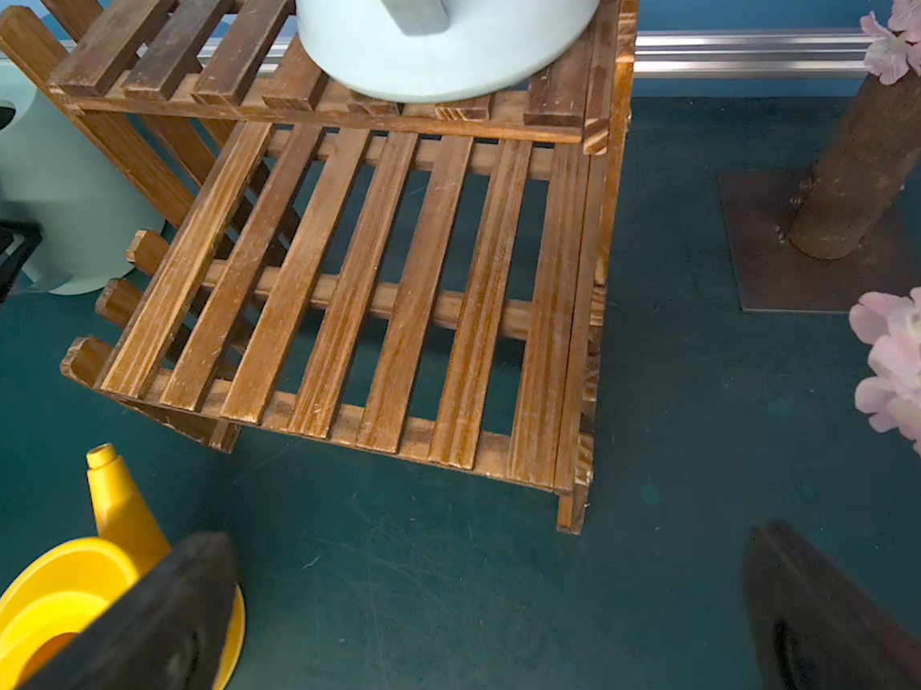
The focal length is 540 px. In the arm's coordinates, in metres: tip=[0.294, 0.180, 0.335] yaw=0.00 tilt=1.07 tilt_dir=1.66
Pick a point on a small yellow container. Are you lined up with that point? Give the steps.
Small yellow container: pixel (85, 571)
Where the gripper would land if lowered vertically: (544, 643)
Gap right in the picture ~ -0.255 m
Gap up in the picture ~ 0.027 m
Picture right, in the arm's axes = (cos(yaw), sin(yaw)) = (cos(0.00), sin(0.00)) = (1.000, 0.000)
Picture up, in the arm's axes = (-sin(yaw), cos(yaw)) = (0.000, 1.000)
Move = gap right * picture right + gap up * picture up = -0.255 * (1.000, 0.000) + 0.027 * (0.000, 1.000) = (-0.255, 0.027) m
Target = tip + move = (0.294, 0.180) + (-0.255, 0.027) = (0.039, 0.207) m
Distance to move = sqrt((-0.255)**2 + 0.027**2) = 0.256 m
Lined up (within 0.02 m)? 0.256 >= 0.02, so no
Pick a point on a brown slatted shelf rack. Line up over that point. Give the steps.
Brown slatted shelf rack: pixel (192, 365)
Where the gripper would land if lowered vertically: (544, 643)
Gap right in the picture ~ -0.198 m
Gap up in the picture ~ 0.126 m
Picture right, in the arm's axes = (cos(yaw), sin(yaw)) = (cos(0.00), sin(0.00)) = (1.000, 0.000)
Picture up, in the arm's axes = (-sin(yaw), cos(yaw)) = (0.000, 1.000)
Move = gap right * picture right + gap up * picture up = -0.198 * (1.000, 0.000) + 0.126 * (0.000, 1.000) = (-0.198, 0.126) m
Target = tip + move = (0.294, 0.180) + (-0.198, 0.126) = (0.096, 0.306) m
Distance to move = sqrt((-0.198)**2 + 0.126**2) = 0.235 m
Lined up already (within 0.02 m)? 0.235 >= 0.02, so no
